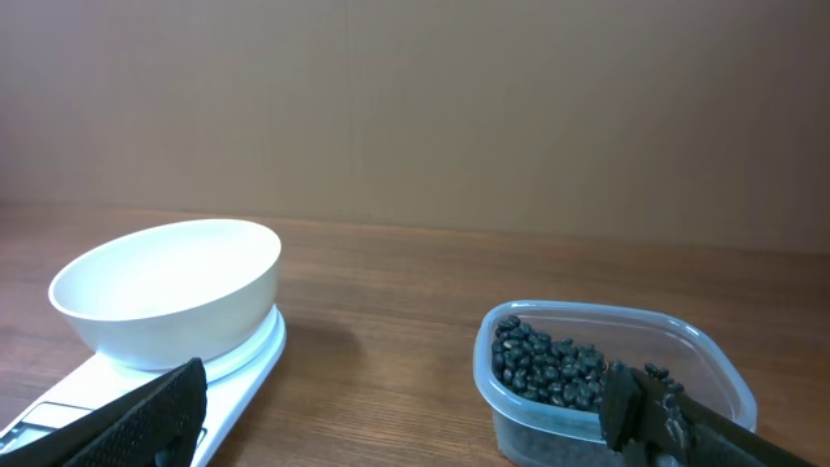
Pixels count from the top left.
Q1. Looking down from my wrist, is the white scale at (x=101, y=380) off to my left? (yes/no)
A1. yes

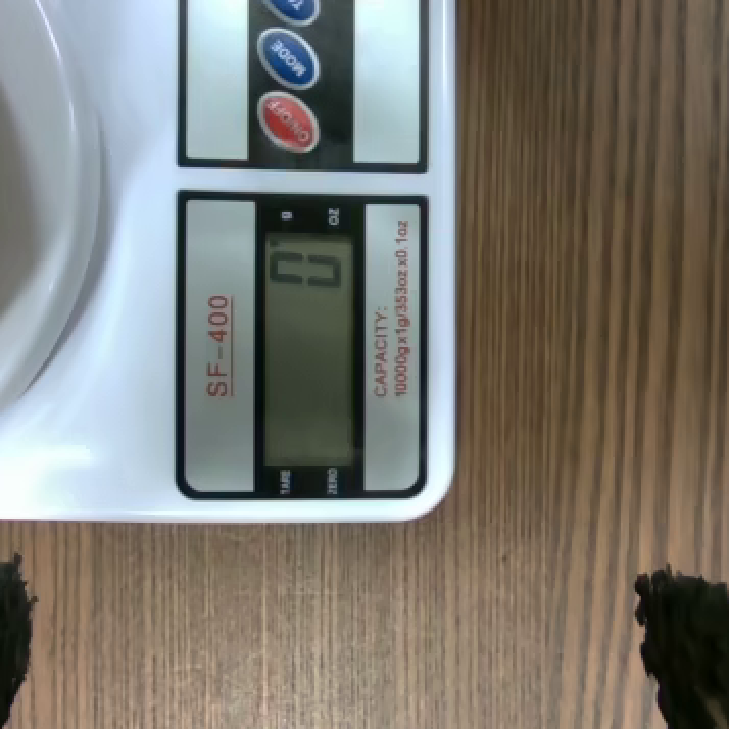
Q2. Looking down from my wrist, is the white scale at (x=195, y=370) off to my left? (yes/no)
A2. yes

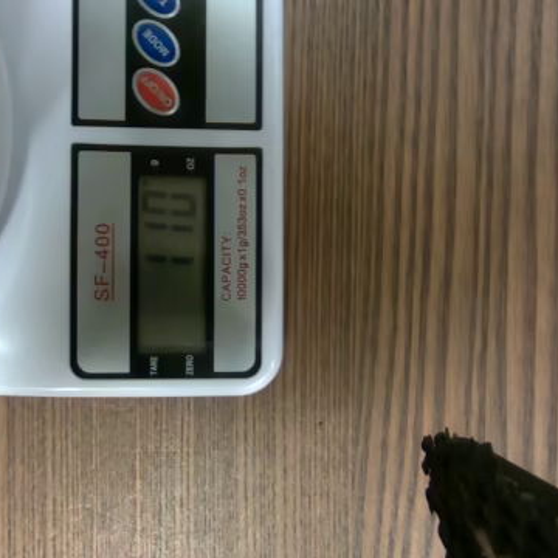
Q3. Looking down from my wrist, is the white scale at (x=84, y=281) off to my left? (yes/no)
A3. yes

